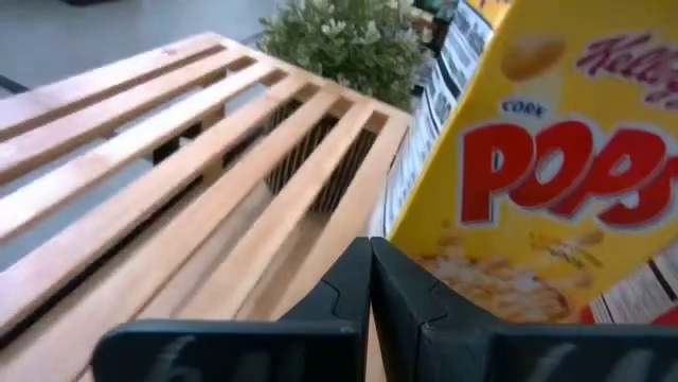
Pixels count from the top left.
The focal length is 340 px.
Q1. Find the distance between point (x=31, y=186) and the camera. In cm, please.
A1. 13.1 cm.

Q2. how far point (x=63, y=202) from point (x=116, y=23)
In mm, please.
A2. 2884 mm.

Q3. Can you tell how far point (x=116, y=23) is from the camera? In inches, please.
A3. 91.9 in.

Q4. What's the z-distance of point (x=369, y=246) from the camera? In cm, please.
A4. 9.6 cm.

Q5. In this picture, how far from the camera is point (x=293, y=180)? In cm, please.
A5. 17.3 cm.

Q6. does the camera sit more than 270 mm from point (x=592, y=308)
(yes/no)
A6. No.

